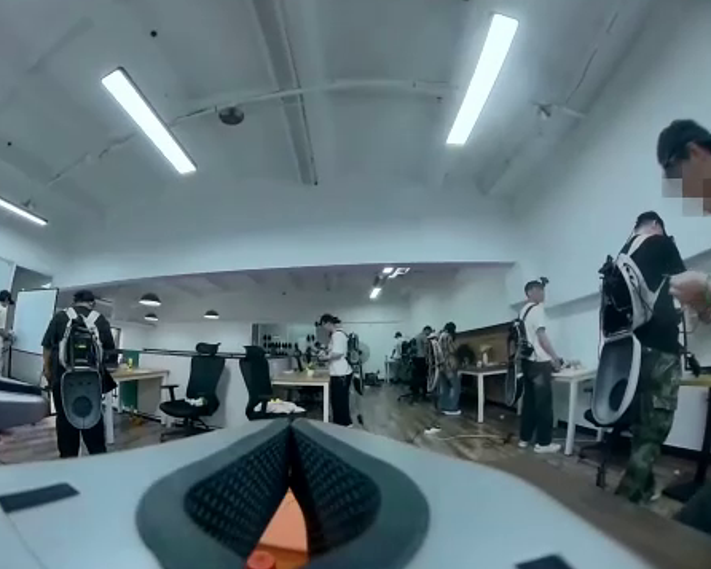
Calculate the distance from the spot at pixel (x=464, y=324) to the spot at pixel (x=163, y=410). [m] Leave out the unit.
5.23

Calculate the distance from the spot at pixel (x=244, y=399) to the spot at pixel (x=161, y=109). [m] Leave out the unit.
3.56

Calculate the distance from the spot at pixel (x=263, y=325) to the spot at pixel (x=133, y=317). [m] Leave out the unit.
3.80

